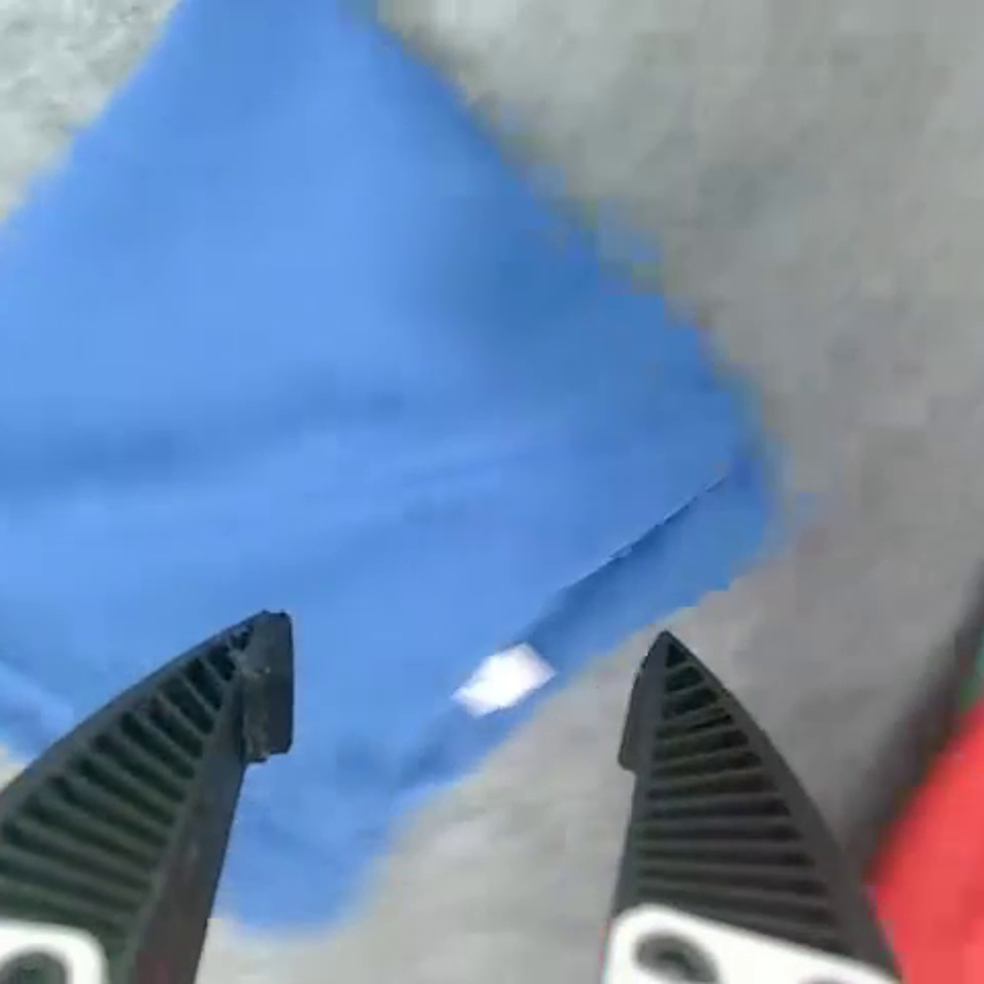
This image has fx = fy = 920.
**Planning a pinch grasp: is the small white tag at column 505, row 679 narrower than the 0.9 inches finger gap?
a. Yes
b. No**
a

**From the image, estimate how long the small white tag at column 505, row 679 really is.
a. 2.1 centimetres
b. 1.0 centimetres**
a

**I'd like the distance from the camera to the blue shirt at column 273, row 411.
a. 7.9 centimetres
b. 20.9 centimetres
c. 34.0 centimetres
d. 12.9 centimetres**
b

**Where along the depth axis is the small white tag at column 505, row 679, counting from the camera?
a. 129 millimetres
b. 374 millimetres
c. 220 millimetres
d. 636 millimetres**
c

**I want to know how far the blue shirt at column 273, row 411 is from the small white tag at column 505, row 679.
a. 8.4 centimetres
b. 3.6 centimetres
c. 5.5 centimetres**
a

